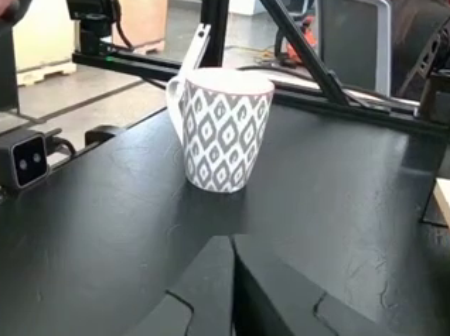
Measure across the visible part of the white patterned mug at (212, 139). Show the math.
True size ≈ 12.1 cm
Endpoints: (204, 190), (223, 69)
Size in pixels = √((223 - 204)² + (190 - 69)²) = 122 px
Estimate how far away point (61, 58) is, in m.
3.80
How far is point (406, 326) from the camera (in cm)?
30.8
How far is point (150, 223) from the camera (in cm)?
40.1
